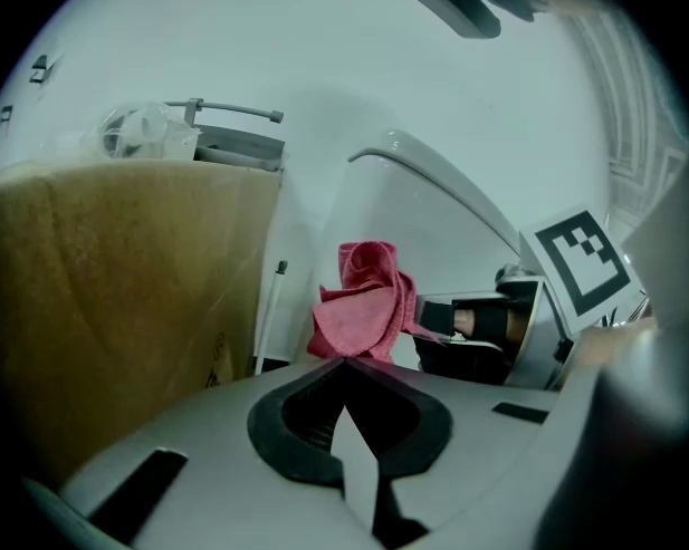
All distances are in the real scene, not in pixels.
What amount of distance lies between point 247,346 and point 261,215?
290mm

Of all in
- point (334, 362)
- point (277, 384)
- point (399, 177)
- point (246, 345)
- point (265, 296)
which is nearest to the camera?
point (277, 384)

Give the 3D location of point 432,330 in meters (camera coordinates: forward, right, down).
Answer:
(0.101, 0.058, 0.037)

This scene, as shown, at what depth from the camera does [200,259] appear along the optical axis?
92mm

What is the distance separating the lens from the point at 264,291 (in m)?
0.386

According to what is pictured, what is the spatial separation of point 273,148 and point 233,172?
0.220 metres

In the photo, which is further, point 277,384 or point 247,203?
point 247,203

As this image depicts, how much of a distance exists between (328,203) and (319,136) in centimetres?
12.9

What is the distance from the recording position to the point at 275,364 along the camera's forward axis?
523mm

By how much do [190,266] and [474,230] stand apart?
10.07 inches

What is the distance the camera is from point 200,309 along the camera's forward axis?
0.353 feet

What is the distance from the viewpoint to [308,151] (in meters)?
0.265

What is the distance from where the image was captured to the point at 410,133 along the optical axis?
0.271 metres

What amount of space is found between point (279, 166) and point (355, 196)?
8.04 inches

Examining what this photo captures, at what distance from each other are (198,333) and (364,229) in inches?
6.60

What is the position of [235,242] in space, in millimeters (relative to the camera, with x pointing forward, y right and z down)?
(151, -110, -33)

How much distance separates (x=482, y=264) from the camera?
19.0 centimetres

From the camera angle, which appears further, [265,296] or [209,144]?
[265,296]

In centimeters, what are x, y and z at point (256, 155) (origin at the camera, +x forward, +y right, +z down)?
(24.3, -15.7, -21.4)

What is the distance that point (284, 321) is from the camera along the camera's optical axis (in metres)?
0.450

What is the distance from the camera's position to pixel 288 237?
13.38 inches

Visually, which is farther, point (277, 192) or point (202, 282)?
point (277, 192)

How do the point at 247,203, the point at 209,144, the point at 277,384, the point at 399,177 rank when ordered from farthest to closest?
the point at 209,144
the point at 247,203
the point at 399,177
the point at 277,384
